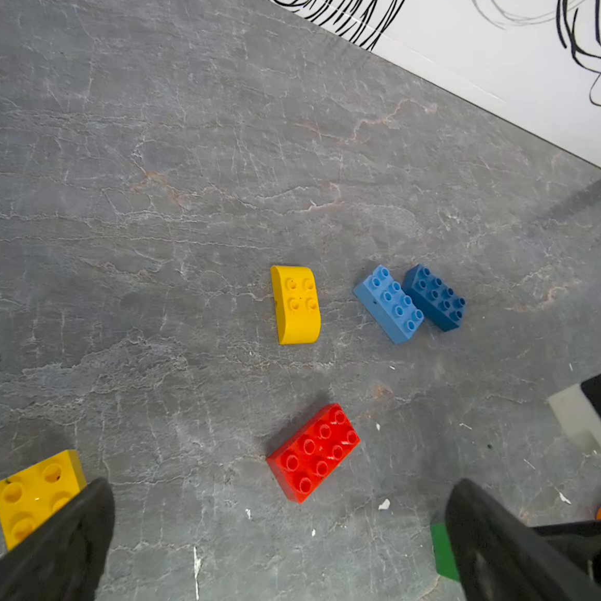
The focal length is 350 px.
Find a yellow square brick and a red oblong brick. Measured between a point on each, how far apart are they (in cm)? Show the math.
Yellow square brick: pixel (31, 490), depth ≈ 16.2 cm
Red oblong brick: pixel (314, 453), depth ≈ 24.3 cm
Offset in the image plane ≈ 14.2 cm
Depth offset = 24.3 - 16.2 = 8.1 cm
Distance = sqrt(offset in the image plane^2 + depth offset^2) = sqrt(14.2^2 + 8.1^2) = 16.3 cm
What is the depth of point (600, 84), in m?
0.56
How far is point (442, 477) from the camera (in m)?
0.30
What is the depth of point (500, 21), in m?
0.48
